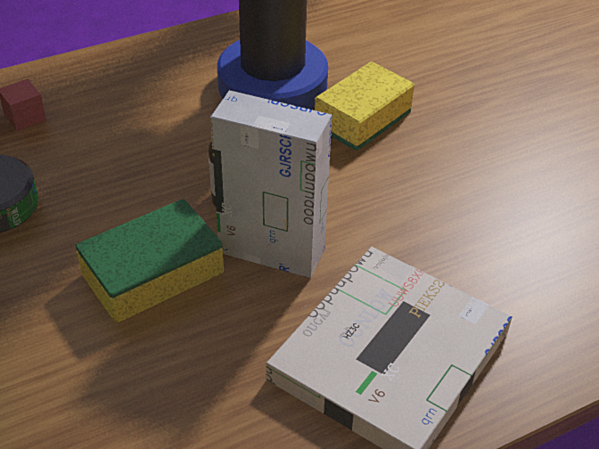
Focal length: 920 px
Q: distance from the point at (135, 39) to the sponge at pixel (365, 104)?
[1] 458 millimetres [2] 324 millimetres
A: 2
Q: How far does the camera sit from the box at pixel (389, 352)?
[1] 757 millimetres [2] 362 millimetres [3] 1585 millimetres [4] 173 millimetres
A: 1
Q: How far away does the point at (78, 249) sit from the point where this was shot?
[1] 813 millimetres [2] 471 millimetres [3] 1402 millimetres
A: 1
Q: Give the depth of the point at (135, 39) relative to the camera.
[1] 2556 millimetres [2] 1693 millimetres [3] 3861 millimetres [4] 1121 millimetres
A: 4
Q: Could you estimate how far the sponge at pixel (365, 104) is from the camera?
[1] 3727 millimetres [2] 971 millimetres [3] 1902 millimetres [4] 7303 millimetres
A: 2
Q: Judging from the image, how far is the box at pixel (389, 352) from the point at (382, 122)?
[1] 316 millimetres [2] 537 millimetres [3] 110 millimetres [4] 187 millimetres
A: 1
